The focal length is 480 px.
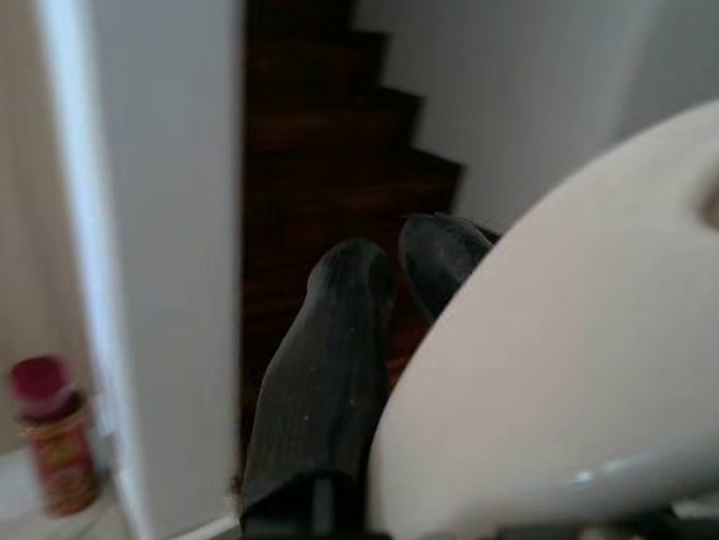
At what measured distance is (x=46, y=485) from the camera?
0.867 metres

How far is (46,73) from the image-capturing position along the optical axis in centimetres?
78.5

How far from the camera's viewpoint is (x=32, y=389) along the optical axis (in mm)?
800

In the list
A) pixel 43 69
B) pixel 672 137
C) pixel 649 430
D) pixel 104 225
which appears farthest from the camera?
pixel 43 69

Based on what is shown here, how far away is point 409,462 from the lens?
0.247ft

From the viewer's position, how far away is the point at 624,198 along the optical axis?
0.070m

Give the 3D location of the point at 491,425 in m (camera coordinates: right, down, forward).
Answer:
(0.019, 0.022, 0.068)

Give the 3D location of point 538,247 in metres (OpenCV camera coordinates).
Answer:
(0.028, -0.004, 0.074)

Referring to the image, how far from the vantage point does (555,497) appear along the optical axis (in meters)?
0.062

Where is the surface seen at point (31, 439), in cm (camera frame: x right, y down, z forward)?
(-56.7, 29.3, 82.0)

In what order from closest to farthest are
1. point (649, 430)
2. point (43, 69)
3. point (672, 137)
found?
point (649, 430) < point (672, 137) < point (43, 69)

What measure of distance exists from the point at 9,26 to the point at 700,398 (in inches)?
39.44

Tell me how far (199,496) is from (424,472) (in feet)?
2.778

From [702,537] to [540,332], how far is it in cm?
3.8

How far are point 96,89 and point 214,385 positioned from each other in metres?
0.443

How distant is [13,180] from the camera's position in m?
0.813

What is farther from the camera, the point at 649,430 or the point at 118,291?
the point at 118,291

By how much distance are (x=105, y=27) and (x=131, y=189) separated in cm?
15.6

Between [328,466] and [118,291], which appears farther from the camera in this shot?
[118,291]

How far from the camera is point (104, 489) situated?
0.950 meters

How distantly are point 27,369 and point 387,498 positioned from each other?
933 millimetres

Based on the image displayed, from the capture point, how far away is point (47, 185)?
2.750ft

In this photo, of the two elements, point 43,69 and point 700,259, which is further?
point 43,69
